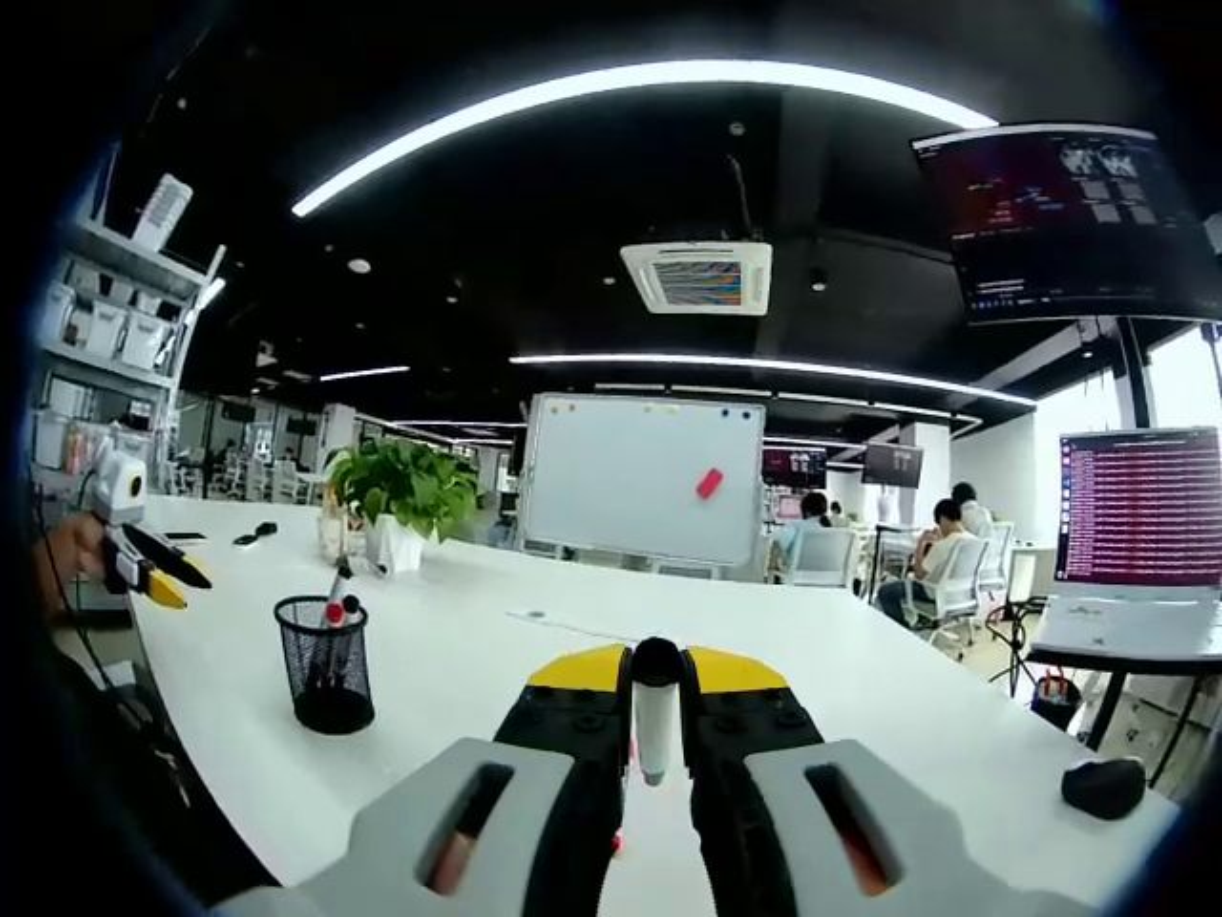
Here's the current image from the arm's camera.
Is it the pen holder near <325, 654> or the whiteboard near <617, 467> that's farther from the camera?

The whiteboard.

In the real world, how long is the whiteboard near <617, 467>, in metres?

Roughly 0.917 meters.

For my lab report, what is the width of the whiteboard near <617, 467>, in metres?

Roughly 0.576 meters.

